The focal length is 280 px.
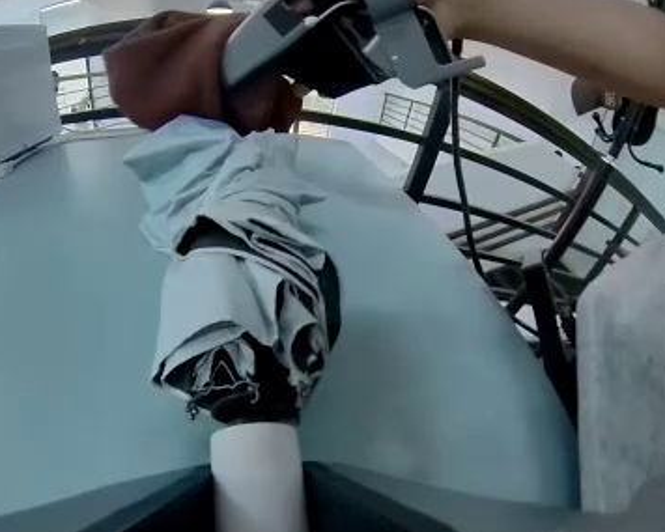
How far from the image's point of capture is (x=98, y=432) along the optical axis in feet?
0.262

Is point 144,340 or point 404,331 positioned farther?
point 404,331

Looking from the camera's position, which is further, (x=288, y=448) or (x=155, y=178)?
(x=155, y=178)

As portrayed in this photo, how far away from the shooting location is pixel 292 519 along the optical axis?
6.5cm

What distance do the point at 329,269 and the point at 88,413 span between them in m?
0.128

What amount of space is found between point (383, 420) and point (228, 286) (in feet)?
0.343

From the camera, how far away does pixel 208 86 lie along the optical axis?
175 millimetres

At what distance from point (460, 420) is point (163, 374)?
158mm

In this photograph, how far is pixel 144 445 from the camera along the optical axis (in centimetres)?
8.5

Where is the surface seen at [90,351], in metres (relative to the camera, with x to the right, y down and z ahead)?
(-0.127, 0.041, 0.109)

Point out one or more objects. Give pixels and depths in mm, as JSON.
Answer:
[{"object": "cloth", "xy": [174, 70], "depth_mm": 165}, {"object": "bunched canopy", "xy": [243, 262], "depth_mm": 99}]

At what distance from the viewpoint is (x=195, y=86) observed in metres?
0.172

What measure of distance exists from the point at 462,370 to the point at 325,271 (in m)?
0.129

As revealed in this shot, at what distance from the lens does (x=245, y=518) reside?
6.1 cm

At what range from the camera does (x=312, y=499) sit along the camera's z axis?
0.072 m

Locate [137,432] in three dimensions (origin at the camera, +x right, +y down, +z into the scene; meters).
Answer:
(-0.082, 0.070, 0.088)

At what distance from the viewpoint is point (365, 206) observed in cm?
36.9

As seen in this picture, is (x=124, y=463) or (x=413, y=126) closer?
(x=124, y=463)
